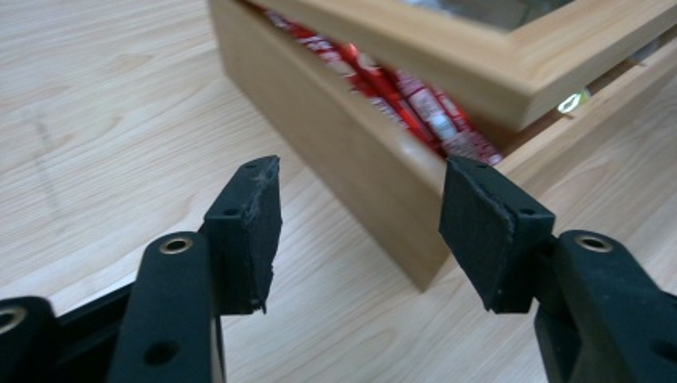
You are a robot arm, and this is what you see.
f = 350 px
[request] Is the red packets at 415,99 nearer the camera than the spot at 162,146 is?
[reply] yes
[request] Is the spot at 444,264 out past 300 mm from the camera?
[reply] no
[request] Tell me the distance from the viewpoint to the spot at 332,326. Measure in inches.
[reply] 6.7
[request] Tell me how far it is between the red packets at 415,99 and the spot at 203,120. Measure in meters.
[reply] 0.152
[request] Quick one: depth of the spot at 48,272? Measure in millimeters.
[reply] 180
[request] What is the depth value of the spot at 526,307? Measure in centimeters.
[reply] 8.2
